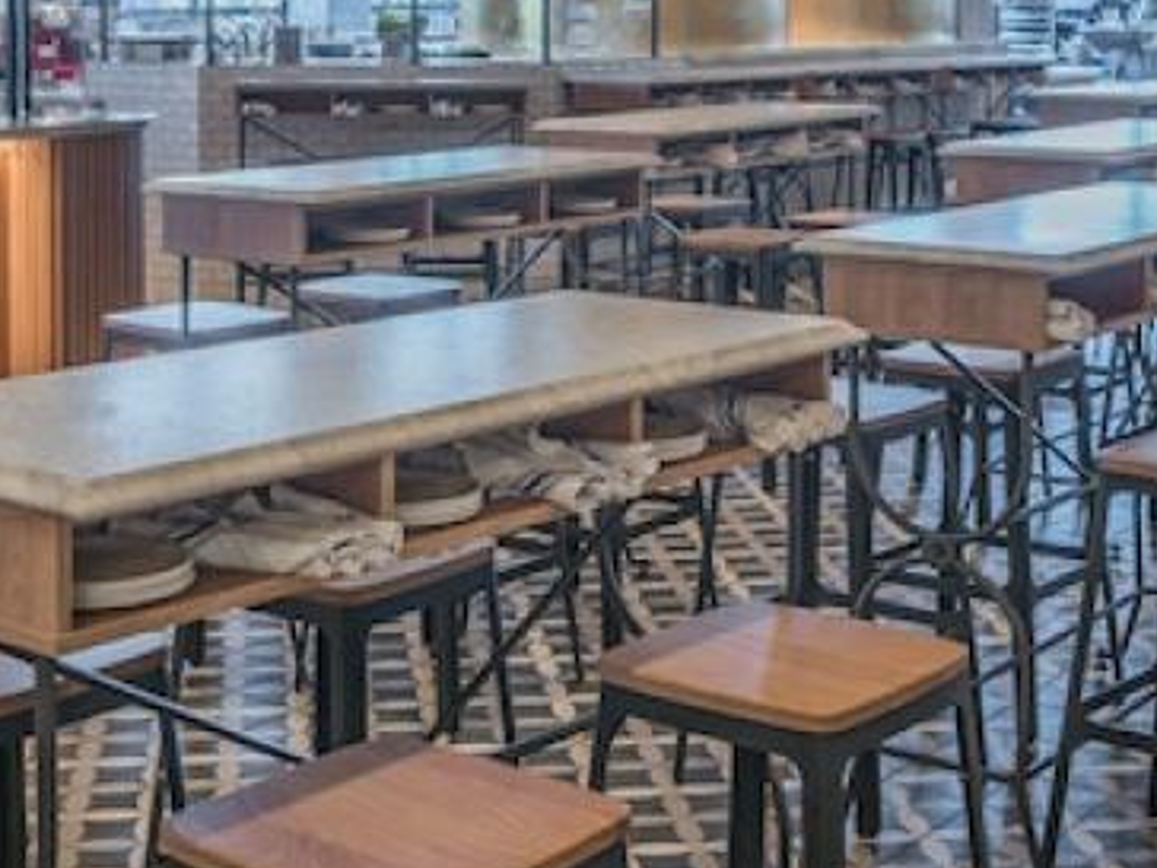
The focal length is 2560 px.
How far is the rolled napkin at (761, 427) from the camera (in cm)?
335.9
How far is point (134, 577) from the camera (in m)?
2.56
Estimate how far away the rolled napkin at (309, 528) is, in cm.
267.4
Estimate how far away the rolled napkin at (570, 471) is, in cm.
301.2
